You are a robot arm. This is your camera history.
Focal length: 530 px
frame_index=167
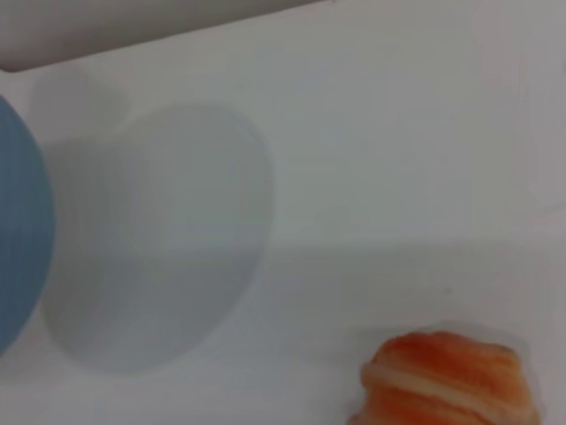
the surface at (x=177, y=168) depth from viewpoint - 31 centimetres.
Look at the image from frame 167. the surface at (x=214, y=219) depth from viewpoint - 28 centimetres.
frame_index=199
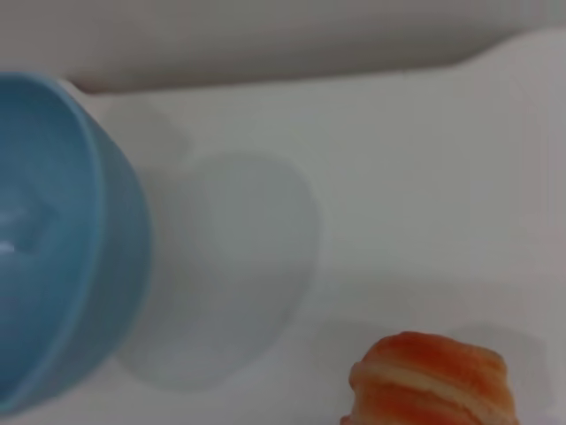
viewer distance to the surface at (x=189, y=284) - 35 centimetres.
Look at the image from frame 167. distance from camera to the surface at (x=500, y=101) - 25 centimetres.
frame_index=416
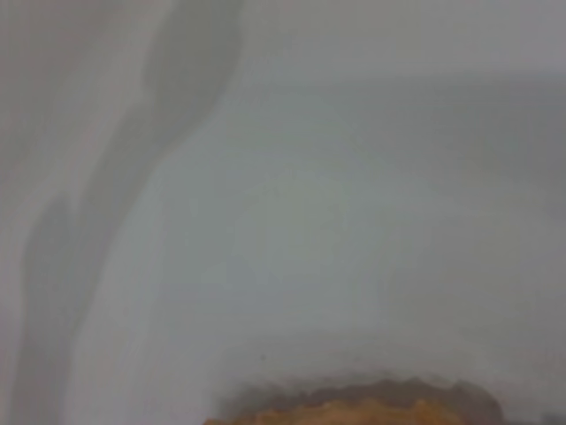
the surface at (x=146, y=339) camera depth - 31 centimetres.
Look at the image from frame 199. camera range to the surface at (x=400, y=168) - 33 centimetres.
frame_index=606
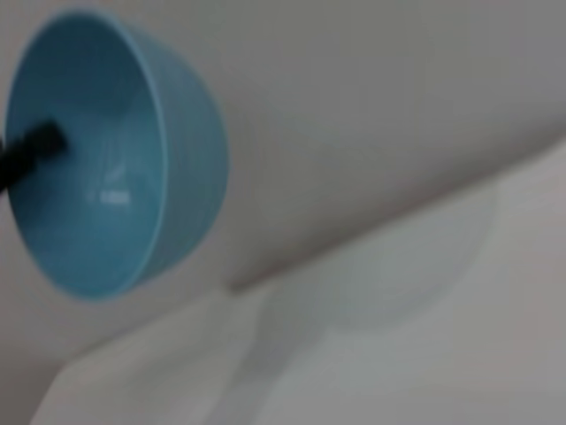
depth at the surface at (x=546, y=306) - 29 centimetres.
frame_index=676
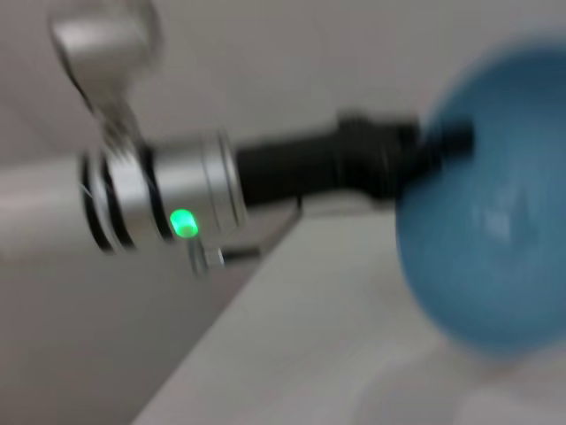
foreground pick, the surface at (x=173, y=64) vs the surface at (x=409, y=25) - The surface at (x=409, y=25).
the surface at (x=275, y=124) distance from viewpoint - 68 centimetres.
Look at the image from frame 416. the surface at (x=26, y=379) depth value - 40 centimetres.
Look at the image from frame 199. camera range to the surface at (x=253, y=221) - 36 centimetres.
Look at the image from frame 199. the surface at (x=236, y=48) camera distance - 42 centimetres.
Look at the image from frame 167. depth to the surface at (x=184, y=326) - 26 centimetres.
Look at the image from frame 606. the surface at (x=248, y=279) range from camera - 53 centimetres.
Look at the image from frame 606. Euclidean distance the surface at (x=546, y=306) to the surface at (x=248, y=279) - 30 centimetres.
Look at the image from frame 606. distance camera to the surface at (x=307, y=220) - 47 centimetres.
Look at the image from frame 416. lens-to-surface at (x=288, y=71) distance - 29 centimetres.
